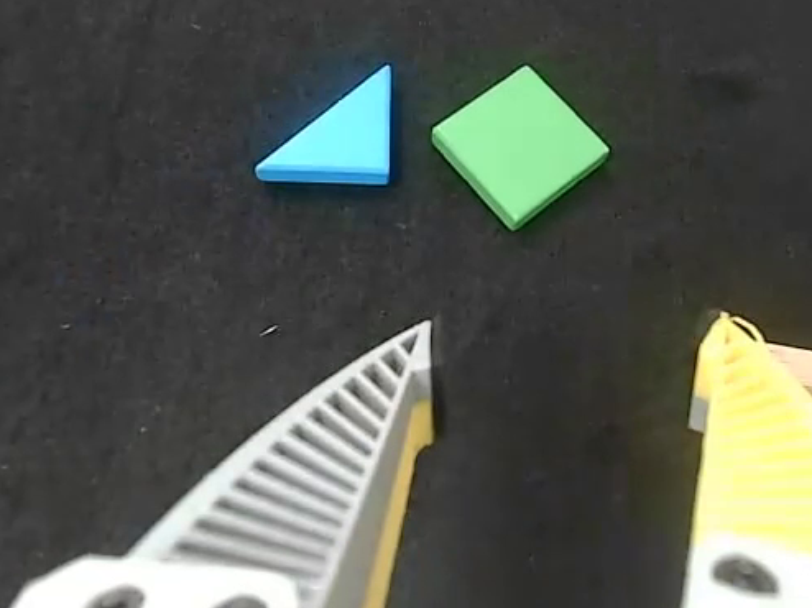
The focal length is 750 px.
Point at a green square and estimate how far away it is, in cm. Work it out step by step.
Position in the image: (516, 142)
Edges: (479, 97), (561, 193)
Apparent size = √((561 − 479)² + (193 − 97)²) = 126 px
True size ≈ 3.5 cm
Depth = focal length × true size / apparent size = 750 × 3.5 / 126 = 20.8 cm
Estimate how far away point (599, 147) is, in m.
0.201
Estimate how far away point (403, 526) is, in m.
0.171
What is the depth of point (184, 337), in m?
0.181
